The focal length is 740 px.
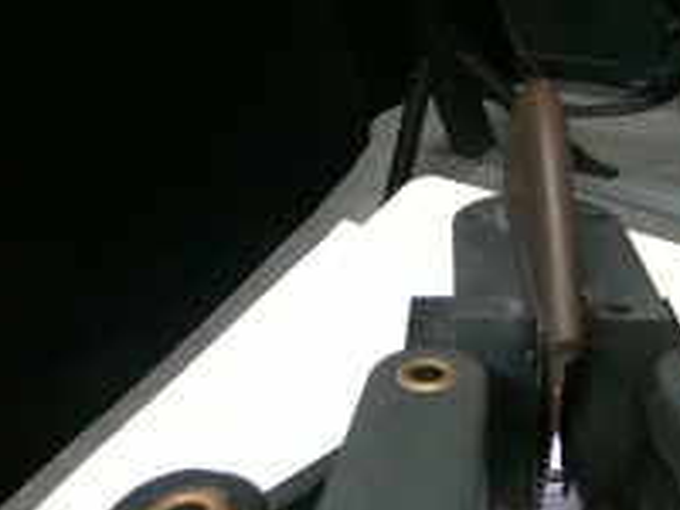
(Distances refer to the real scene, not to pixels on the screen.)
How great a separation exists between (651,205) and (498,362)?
4.779 ft

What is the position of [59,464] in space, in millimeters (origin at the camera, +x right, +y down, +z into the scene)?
(-482, 366, 1428)

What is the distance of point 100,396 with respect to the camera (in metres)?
1.395

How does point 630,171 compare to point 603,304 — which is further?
point 630,171

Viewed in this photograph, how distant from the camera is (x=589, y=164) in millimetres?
1531

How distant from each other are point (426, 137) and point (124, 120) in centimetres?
80.2

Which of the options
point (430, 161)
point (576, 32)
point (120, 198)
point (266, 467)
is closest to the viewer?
point (266, 467)

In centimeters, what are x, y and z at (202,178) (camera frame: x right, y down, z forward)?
(-24.7, -14.5, 143.5)

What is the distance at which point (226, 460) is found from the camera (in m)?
0.529

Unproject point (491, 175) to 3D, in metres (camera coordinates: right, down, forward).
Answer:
(0.352, -0.185, 1.672)

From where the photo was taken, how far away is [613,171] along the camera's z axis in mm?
1502

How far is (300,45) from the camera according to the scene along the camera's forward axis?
1527 mm

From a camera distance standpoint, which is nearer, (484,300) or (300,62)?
(484,300)

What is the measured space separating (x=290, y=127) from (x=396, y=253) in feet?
3.263

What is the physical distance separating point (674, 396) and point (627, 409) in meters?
0.013

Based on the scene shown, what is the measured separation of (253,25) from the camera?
1433mm

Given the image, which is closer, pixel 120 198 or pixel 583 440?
pixel 583 440

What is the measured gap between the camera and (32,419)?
4.305 feet

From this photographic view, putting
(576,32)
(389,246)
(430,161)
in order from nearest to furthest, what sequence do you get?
(389,246), (576,32), (430,161)

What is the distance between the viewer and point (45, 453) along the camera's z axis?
1.346 metres

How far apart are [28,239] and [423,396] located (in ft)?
4.122

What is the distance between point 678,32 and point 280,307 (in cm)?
140.0

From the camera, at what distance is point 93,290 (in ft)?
4.367
